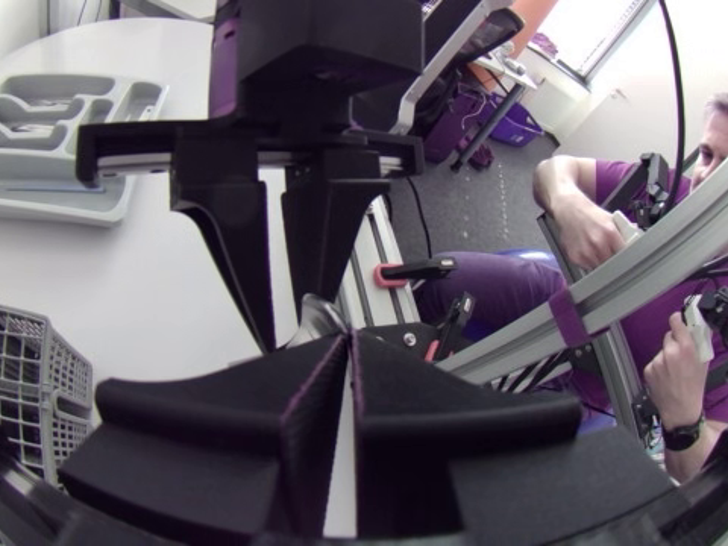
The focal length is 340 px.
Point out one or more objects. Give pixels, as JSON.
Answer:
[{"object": "organizer", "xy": [43, 144]}]

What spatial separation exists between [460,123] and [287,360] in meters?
1.815

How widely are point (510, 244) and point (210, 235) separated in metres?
1.919

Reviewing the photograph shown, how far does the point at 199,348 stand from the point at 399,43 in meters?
0.331

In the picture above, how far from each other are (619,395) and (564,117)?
3432mm

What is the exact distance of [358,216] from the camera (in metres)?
0.142

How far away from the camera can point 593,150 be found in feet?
8.092

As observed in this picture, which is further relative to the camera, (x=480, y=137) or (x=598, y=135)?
(x=598, y=135)

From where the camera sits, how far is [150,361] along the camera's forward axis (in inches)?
11.42

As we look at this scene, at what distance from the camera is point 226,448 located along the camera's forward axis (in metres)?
0.038

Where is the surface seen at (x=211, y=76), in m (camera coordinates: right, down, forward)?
(-0.061, -0.077, 0.111)

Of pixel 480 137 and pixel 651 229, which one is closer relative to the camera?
pixel 651 229

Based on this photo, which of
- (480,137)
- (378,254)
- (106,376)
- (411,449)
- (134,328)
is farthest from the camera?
(480,137)

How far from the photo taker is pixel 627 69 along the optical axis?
2.097 meters

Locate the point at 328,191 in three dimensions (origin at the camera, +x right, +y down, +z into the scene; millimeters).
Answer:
(-14, -32, 131)

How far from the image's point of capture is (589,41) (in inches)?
88.31

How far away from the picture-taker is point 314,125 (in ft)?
0.390

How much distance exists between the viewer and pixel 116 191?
1.139 ft
